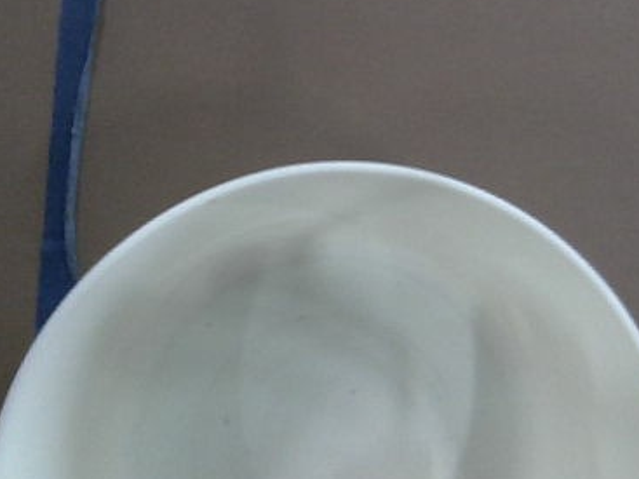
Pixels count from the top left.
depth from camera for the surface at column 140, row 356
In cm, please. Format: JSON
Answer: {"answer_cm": 18.6}
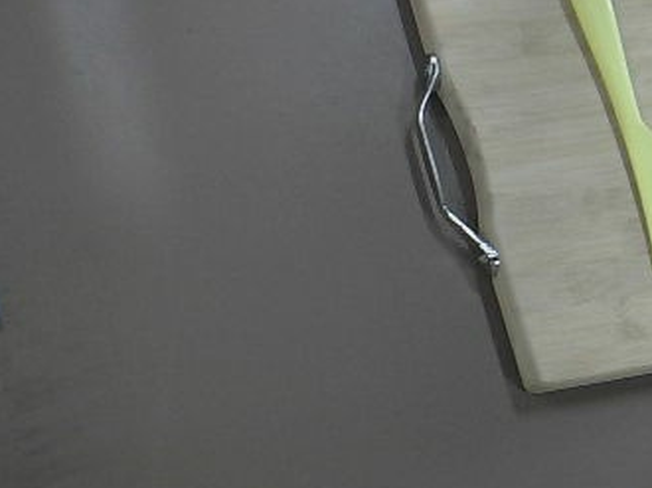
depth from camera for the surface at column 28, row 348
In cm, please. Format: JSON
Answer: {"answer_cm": 39.7}
